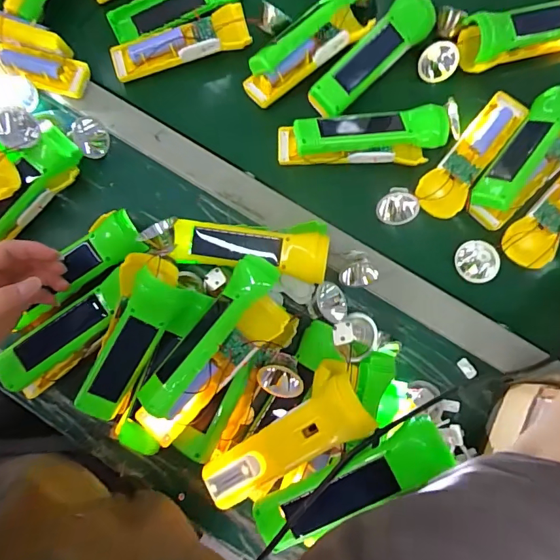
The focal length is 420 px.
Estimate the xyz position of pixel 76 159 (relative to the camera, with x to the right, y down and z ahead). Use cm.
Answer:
(-21.6, -12.8, 45.0)

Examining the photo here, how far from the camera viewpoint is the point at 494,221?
0.462m

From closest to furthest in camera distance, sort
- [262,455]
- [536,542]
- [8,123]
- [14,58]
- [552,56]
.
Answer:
1. [536,542]
2. [262,455]
3. [8,123]
4. [14,58]
5. [552,56]

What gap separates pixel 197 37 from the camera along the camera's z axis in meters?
0.480

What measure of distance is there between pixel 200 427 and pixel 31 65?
436 millimetres

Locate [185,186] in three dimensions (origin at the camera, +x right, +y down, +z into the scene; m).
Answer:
(-0.107, -0.106, 0.479)

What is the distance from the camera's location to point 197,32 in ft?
1.580

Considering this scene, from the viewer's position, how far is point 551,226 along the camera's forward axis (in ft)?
1.471

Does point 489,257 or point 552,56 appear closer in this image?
point 489,257

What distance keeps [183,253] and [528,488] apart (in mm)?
341

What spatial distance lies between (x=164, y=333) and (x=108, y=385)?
0.235 feet

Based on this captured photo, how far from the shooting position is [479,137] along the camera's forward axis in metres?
0.467

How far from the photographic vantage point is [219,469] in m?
0.372

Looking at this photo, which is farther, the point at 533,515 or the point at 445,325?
the point at 445,325

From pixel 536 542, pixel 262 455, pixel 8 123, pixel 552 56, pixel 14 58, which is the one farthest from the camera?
pixel 552 56

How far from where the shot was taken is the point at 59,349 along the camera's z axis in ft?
1.343

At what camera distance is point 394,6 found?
18.71 inches

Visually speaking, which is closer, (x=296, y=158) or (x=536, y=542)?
(x=536, y=542)

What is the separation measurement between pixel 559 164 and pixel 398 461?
1.189ft

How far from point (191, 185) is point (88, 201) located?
11.8 cm

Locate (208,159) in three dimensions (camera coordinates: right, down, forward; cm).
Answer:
(-8.2, -13.9, 48.6)

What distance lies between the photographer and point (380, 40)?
0.474 m

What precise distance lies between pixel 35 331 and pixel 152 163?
0.718 feet
